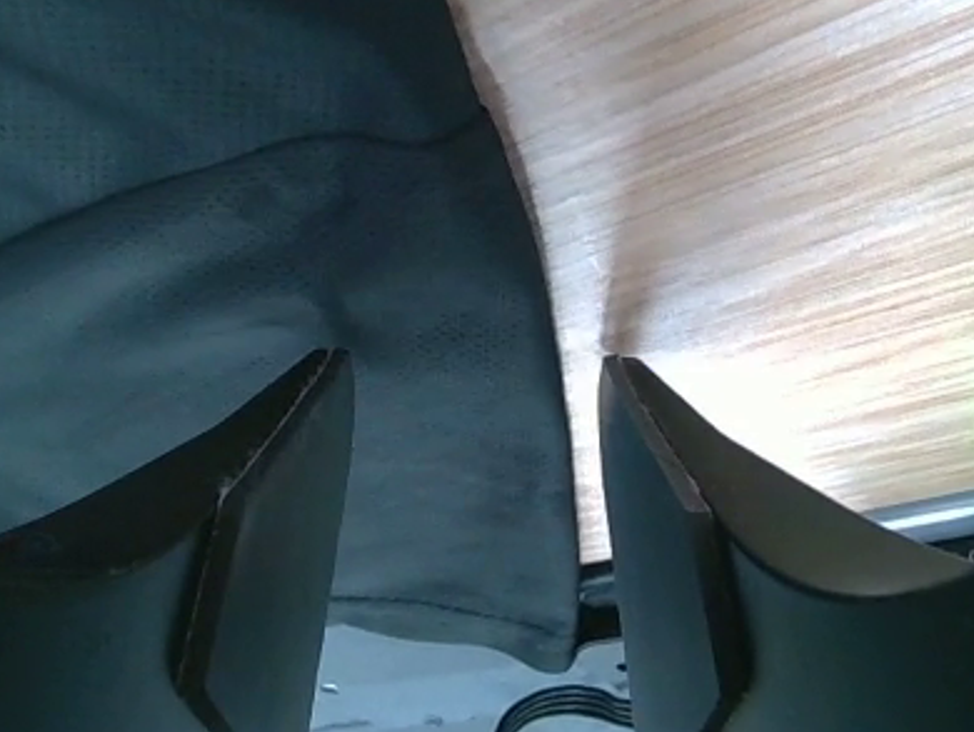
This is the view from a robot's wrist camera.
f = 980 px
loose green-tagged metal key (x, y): not in view
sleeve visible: true
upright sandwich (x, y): upright sandwich not found
